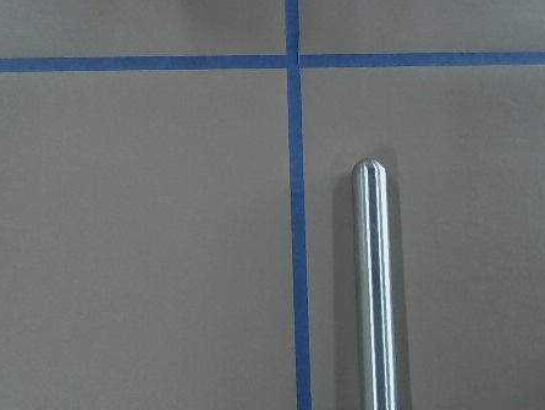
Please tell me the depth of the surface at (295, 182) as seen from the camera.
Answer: 40.0 cm or so.
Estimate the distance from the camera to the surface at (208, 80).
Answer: The surface at (208, 80) sits about 40.4 cm away.
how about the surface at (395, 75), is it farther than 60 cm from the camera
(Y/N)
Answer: N.
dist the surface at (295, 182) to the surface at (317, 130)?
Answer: About 4.1 cm, straight-line.
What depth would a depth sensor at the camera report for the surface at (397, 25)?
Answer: Roughly 41.2 cm.
